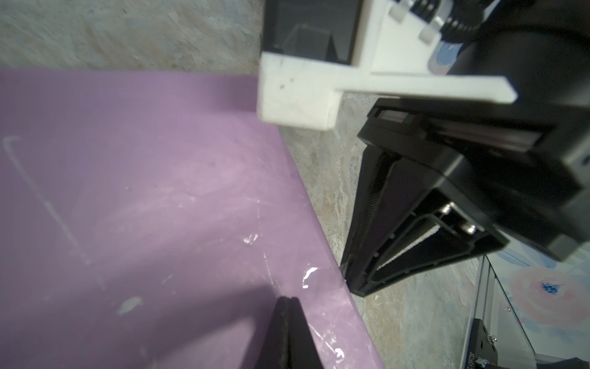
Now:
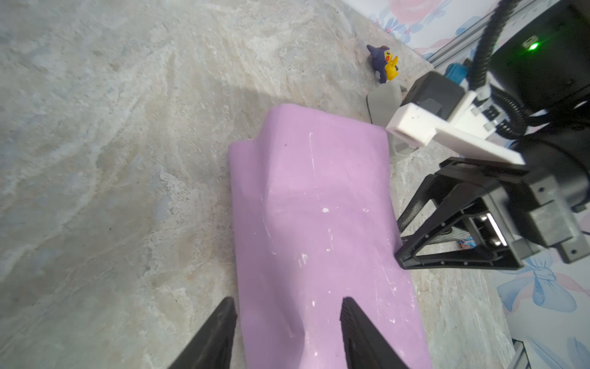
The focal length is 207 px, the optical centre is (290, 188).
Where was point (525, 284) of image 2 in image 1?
hidden
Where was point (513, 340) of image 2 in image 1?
hidden
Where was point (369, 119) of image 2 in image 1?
hidden
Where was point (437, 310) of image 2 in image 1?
hidden
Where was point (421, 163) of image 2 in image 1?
[355, 106]
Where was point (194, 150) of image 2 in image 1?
out of view
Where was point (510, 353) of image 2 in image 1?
[474, 264]
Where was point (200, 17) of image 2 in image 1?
out of view
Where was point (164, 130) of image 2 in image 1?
out of view
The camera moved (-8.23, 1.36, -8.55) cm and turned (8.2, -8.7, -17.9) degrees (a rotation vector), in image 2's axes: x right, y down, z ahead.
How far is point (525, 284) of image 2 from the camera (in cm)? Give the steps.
In image 1: hidden, so can't triangulate
Depth by eye ≈ 49.6 cm
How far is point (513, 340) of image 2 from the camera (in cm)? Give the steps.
In image 1: hidden, so can't triangulate
Depth by eye ≈ 51.0 cm
